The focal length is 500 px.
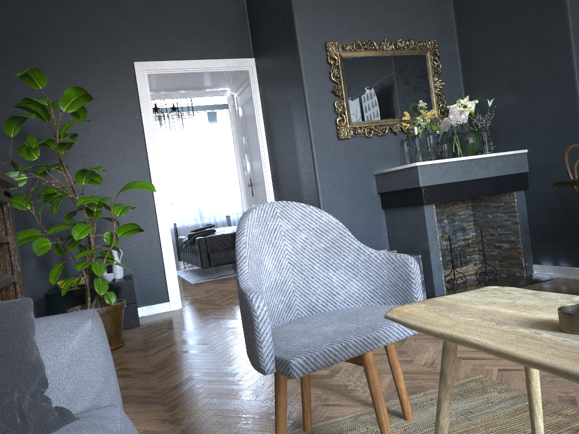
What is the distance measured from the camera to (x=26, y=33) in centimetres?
426

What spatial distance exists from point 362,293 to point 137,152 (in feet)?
11.0

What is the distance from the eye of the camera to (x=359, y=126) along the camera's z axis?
13.1 ft

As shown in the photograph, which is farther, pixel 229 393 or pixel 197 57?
pixel 197 57

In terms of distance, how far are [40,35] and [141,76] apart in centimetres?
88

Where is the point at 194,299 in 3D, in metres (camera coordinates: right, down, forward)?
(-0.96, 0.75, 5.07)

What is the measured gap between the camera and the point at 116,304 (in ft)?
10.9

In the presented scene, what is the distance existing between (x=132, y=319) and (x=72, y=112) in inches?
64.5

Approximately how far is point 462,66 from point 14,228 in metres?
3.70

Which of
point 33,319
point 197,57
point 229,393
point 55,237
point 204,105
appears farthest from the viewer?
point 204,105

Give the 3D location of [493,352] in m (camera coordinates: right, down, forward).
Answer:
(0.29, 0.18, 0.71)

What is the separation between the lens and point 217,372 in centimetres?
257

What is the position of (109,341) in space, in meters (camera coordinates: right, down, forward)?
(-1.20, 0.77, 3.33)

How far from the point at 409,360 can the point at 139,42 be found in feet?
12.3

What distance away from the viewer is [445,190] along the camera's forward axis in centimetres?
360

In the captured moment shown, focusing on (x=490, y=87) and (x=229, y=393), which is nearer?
(x=229, y=393)

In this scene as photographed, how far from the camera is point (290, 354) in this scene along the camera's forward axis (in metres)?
1.30

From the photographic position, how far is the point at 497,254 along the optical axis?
4.13 meters

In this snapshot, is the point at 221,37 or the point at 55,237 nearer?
the point at 55,237

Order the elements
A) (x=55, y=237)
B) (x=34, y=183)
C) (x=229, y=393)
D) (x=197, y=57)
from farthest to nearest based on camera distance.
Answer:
(x=197, y=57), (x=34, y=183), (x=55, y=237), (x=229, y=393)

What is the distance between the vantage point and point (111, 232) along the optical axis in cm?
351

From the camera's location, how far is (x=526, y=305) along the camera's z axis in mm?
905

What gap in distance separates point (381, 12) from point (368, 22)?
0.16m
